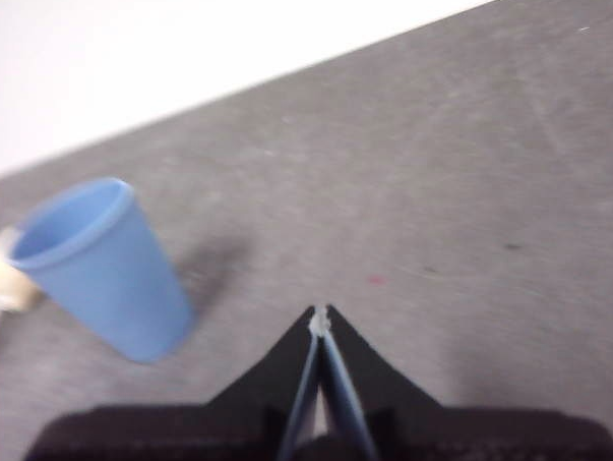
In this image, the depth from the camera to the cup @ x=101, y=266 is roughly 27 cm.
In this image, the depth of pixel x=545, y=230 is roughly 28 cm.
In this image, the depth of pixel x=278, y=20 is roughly 67 cm.
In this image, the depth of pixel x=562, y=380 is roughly 21 cm.
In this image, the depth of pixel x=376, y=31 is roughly 68 cm.
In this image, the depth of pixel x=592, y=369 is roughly 21 cm.
